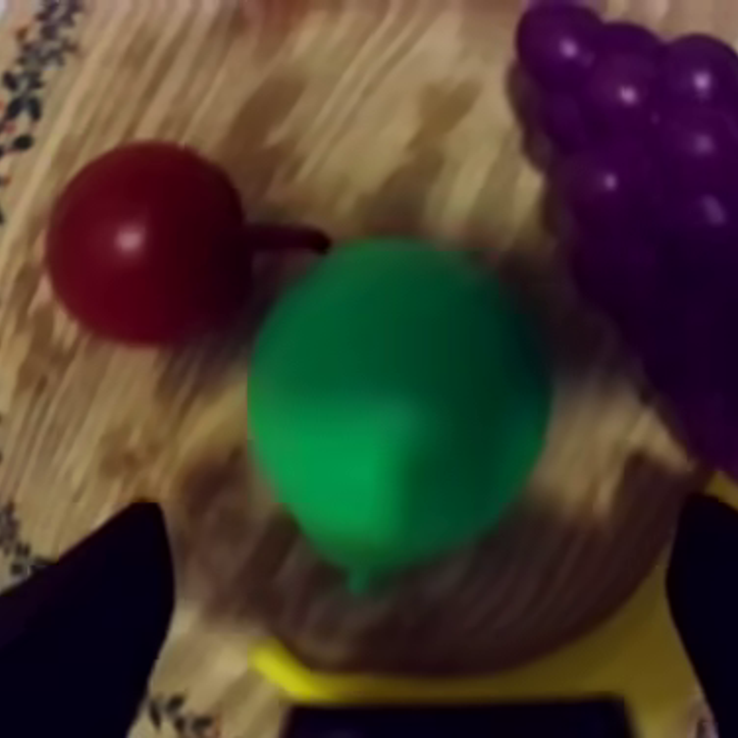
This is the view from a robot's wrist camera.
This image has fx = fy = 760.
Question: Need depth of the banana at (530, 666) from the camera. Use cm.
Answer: I'd estimate 21.2 cm.

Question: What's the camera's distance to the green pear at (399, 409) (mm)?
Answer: The camera is 137 mm from the green pear at (399, 409).

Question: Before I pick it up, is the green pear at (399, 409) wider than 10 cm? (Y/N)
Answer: N

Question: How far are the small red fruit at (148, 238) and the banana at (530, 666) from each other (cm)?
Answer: Roughly 15.9 cm in a straight line.

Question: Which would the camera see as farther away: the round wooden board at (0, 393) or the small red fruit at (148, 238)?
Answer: The round wooden board is further away.

